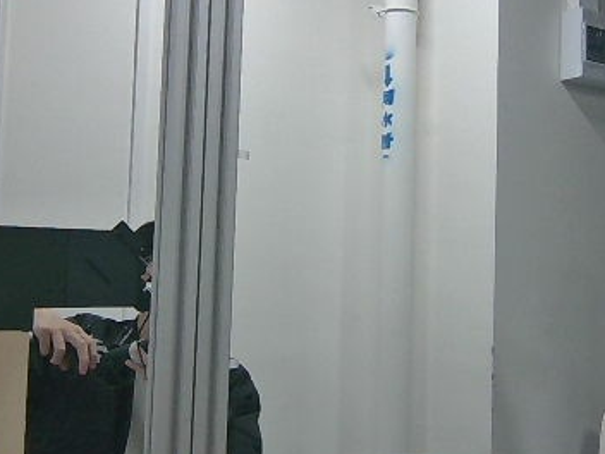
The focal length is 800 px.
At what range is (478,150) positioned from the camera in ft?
8.61

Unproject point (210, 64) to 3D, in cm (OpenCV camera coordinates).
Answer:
(-7.6, -13.6, 67.2)

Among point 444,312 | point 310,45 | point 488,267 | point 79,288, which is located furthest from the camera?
point 310,45

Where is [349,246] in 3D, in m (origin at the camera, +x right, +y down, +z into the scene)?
(0.180, 0.075, 3.033)

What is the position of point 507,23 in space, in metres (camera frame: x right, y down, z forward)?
(0.682, -0.678, 2.601)

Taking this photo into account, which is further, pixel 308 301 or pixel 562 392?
pixel 308 301

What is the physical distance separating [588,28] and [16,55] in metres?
1.87

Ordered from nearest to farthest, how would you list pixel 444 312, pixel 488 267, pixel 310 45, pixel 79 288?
pixel 79 288
pixel 488 267
pixel 444 312
pixel 310 45

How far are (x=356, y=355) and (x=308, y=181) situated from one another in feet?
2.19

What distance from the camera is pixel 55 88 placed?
254.4 cm

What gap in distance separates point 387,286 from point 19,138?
129.8 cm

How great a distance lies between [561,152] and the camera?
272.7 cm

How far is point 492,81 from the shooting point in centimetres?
258.2

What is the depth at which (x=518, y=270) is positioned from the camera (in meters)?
2.61

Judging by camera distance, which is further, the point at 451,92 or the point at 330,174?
the point at 330,174

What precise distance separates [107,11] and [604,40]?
1.69 m

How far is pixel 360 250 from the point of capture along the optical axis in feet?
9.83

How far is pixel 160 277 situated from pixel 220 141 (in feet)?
0.40

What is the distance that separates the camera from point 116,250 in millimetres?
1263

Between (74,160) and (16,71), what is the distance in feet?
1.04

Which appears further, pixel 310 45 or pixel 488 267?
pixel 310 45

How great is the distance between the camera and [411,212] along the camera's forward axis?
2.84 metres

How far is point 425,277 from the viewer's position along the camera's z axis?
111.05 inches
